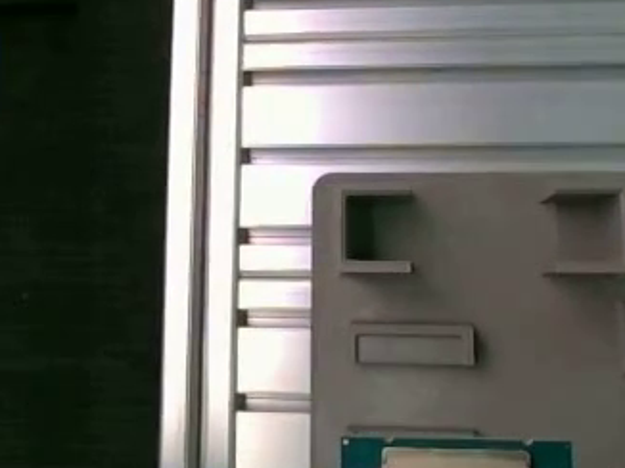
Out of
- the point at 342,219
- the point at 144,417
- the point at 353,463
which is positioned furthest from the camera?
the point at 144,417

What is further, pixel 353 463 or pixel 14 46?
pixel 14 46

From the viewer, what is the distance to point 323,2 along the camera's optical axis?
37.6 cm

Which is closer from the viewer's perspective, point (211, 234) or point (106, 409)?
point (211, 234)

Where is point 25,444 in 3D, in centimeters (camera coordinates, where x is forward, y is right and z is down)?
(131.2, -47.8, 34.9)

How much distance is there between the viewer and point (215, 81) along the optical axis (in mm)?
375

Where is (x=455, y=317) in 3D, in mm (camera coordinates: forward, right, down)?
(360, 67, 39)

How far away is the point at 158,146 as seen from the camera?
4.242 feet

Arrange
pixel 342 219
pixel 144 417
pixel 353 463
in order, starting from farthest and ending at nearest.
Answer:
pixel 144 417
pixel 342 219
pixel 353 463

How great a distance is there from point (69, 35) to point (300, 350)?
111.2 centimetres

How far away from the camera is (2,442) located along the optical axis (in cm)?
131.7

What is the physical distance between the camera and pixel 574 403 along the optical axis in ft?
1.17

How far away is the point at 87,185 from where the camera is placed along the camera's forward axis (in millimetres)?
1307

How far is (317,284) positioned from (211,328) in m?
0.06

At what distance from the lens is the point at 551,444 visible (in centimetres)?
16.3

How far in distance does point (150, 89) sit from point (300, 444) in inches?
40.34

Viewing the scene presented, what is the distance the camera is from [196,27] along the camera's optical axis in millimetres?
377

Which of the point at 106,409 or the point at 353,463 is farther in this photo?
the point at 106,409

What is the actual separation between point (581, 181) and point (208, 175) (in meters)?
0.18

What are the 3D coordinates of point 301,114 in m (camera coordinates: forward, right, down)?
(0.372, -0.005, -0.059)

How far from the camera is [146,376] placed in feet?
4.22

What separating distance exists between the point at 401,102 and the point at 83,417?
108.9cm

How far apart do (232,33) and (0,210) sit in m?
1.07
